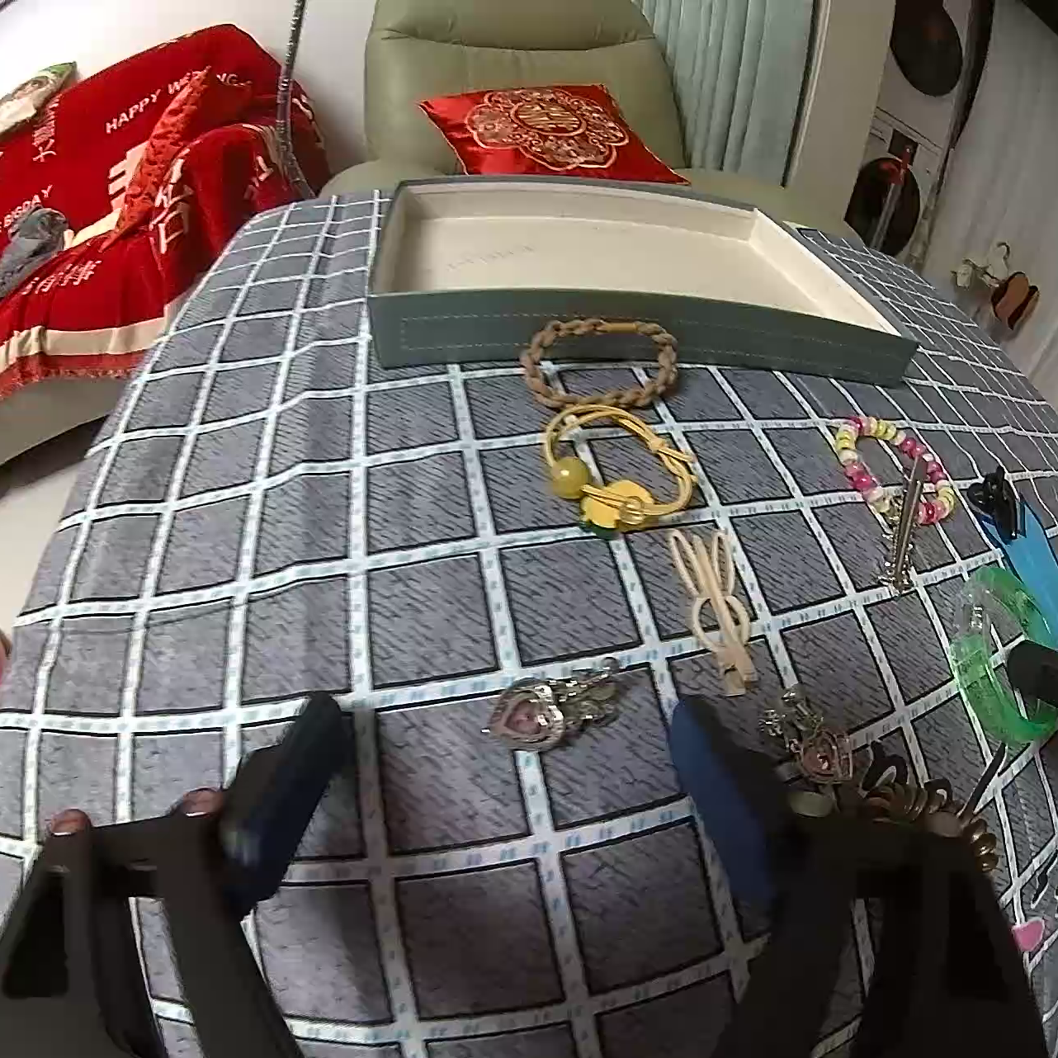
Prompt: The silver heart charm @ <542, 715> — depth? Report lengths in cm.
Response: Somewhere near 12.2 cm.

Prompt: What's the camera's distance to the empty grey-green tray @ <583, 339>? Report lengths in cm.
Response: Estimated at 19.7 cm.

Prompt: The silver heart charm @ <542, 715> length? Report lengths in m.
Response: Somewhere around 0.036 m.

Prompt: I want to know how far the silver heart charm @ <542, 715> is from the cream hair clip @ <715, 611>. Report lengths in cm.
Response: 5.9 cm or so.

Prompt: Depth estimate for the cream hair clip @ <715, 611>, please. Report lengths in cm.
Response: 13.8 cm.

